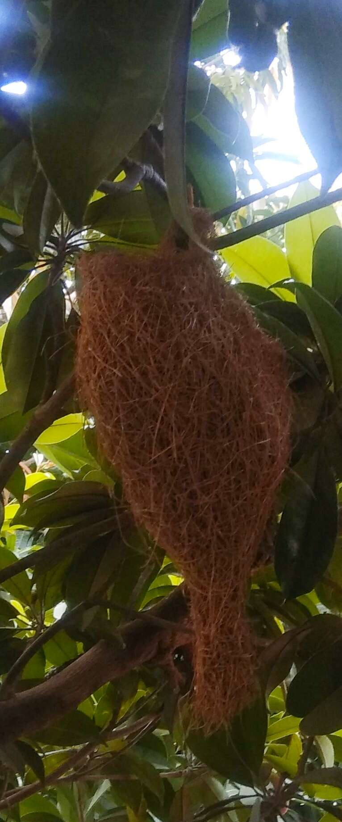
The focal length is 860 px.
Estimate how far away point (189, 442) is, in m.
0.511
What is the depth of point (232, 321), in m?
0.541
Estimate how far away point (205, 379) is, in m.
0.513
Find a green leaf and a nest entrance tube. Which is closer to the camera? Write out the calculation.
Green leaf: pixel (307, 529), depth ≈ 61.5 cm
Nest entrance tube: pixel (188, 436), depth ≈ 51.0 cm
Compare the depths: 51.0 < 61.5
Closer: nest entrance tube
